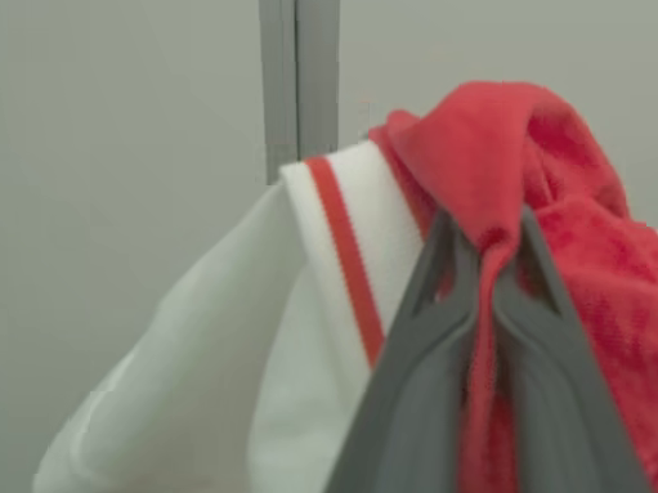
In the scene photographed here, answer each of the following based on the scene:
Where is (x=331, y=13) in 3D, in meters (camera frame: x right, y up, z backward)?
(0.000, 0.208, -0.564)

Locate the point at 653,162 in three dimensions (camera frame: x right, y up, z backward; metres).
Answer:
(0.427, 0.108, -0.770)

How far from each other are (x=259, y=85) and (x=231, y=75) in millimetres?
25

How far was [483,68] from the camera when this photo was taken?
2.076 ft

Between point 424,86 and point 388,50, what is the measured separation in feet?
0.180

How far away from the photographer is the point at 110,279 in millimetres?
619

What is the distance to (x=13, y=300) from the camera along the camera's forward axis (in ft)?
1.969

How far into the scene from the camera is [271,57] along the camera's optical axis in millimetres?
567

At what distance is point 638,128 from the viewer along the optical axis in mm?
733

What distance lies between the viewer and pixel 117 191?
58.2 centimetres

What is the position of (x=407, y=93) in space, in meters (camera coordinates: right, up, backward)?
(0.075, 0.152, -0.621)

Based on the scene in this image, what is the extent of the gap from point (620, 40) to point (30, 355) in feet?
2.180

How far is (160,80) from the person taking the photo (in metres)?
0.549

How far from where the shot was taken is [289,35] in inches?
22.15

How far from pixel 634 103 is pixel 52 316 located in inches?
25.53

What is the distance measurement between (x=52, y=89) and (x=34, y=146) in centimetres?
4.7

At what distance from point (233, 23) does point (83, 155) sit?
0.158 metres

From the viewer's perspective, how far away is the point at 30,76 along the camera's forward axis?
1.697 feet
